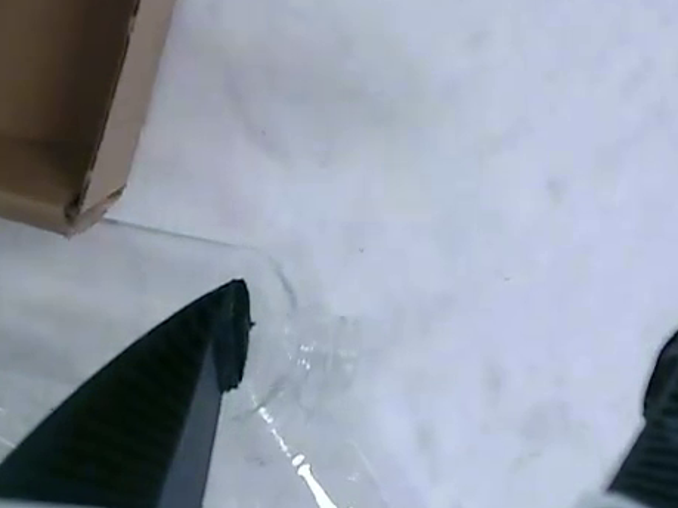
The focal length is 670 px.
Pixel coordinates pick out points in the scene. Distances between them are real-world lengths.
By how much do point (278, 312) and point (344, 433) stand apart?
0.040 m

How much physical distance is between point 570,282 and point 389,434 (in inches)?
2.60

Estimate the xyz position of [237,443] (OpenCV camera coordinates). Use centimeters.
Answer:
(-2.9, 5.3, 19.1)

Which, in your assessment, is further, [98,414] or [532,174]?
[532,174]

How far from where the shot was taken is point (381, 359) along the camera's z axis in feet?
0.628

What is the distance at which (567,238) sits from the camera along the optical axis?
0.190m

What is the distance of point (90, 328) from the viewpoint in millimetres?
180

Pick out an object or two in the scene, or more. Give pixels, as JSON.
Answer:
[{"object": "clear plastic sheet", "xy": [68, 321]}]

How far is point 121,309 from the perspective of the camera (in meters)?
0.180

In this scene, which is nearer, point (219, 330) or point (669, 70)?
point (219, 330)

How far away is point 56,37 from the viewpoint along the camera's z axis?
0.154m

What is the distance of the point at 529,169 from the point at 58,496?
0.144 meters

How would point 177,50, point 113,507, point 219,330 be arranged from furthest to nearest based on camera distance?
1. point 177,50
2. point 219,330
3. point 113,507

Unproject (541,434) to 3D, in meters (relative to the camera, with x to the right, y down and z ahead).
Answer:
(0.057, 0.051, 0.201)

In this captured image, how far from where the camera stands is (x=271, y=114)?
0.175 m

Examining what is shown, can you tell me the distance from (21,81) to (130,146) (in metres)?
0.030

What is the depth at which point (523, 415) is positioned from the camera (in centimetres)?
19.9

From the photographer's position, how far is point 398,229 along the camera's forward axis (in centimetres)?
18.4
